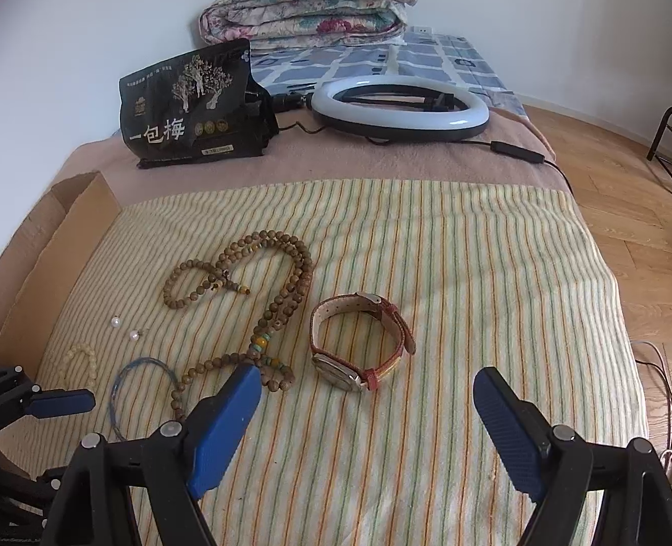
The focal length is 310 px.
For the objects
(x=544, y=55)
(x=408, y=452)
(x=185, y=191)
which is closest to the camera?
(x=408, y=452)

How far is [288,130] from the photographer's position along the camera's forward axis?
0.393 m

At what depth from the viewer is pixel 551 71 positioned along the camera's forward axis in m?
1.018

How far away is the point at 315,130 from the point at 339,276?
251mm

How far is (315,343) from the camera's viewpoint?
7.12 inches

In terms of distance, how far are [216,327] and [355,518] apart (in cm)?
15.4

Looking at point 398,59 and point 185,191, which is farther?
point 398,59

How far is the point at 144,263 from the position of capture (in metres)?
0.263

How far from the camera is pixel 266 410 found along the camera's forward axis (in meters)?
0.170

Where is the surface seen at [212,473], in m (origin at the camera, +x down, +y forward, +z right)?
(0.053, 0.066, -0.034)

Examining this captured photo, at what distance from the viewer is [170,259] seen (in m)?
0.259

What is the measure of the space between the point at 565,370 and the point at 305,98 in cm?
47.7

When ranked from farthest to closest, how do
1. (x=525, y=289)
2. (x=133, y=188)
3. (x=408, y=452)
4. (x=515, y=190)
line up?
1. (x=133, y=188)
2. (x=515, y=190)
3. (x=525, y=289)
4. (x=408, y=452)

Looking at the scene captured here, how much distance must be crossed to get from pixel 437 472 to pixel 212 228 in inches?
10.42

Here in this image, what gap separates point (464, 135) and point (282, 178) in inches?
8.67

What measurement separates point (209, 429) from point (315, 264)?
0.551 ft

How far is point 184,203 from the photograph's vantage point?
0.307 meters

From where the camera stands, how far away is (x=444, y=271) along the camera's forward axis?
213mm

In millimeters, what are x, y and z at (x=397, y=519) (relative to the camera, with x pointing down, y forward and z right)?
(130, 124, 29)

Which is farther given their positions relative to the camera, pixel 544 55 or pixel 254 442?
pixel 544 55

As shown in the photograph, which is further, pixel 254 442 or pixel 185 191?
pixel 185 191

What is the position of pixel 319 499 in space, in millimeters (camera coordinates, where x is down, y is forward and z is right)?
(121, 135, -12)

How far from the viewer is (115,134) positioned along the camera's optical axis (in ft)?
2.058
